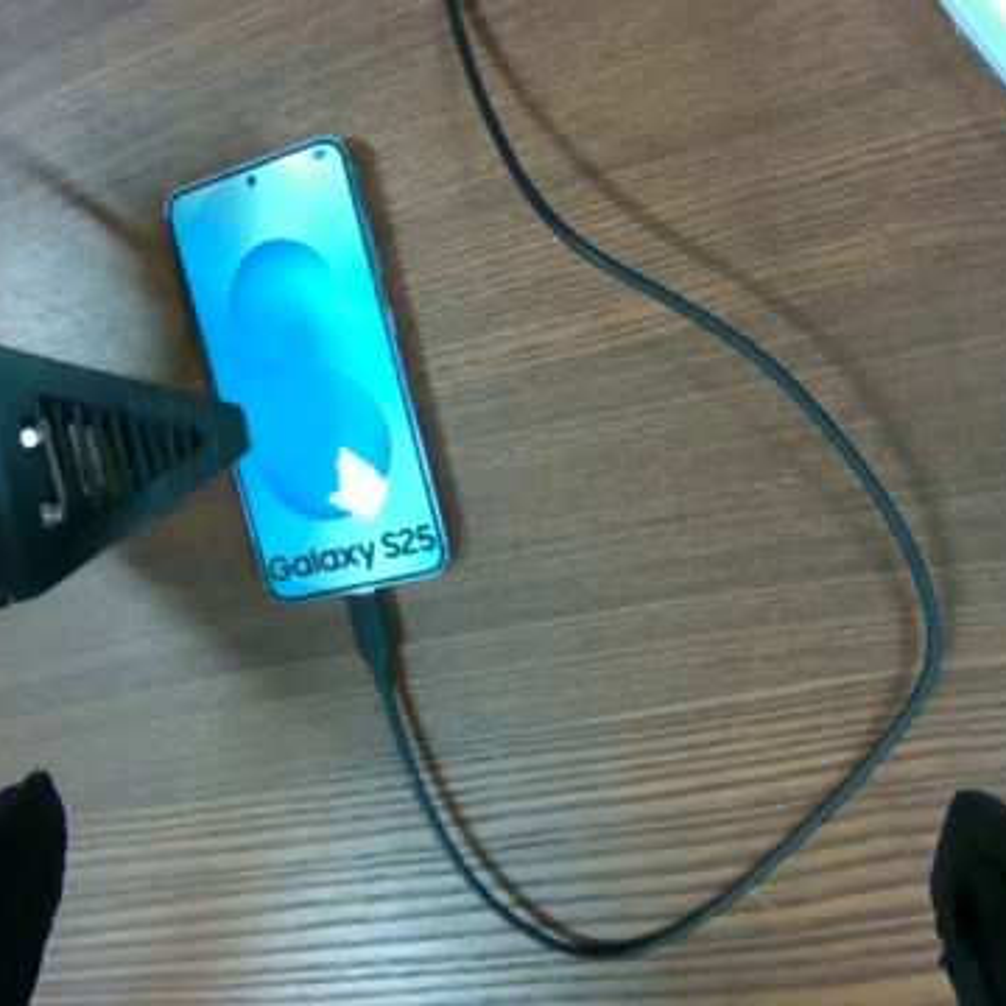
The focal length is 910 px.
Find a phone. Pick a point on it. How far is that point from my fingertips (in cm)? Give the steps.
Where the fingertips would meet: at (497, 833), depth ~ 9.5 cm
Phone: at (275, 250), depth ~ 29.8 cm
Ahead = object depth - fingertip depth = 29.8 - 9.5 = 20.3 cm
Right of the fingertips ~ -7.4 cm
Down from the fingertips ~ -11.7 cm
Total distance = sqrt(ahead**2 + right**2 + down**2) = sqrt(20.3**2 + (-7.4)**2 + (-11.7)**2) = 24.6 cm
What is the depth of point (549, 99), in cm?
28.0
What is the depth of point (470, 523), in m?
0.30
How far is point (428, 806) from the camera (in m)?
0.32
